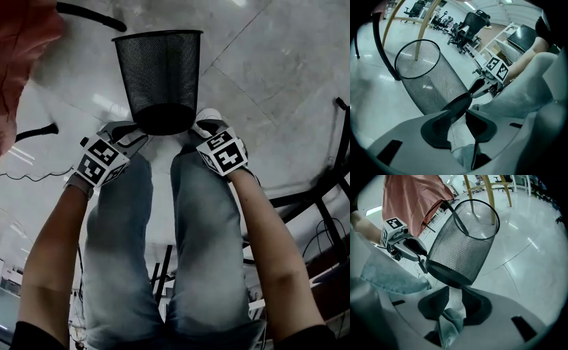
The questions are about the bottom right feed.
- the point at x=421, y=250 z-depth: 0.174m.
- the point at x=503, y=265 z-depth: 0.199m.
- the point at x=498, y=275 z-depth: 0.199m.
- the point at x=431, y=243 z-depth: 0.716m.
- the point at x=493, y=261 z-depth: 0.232m.
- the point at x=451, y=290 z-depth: 0.284m.
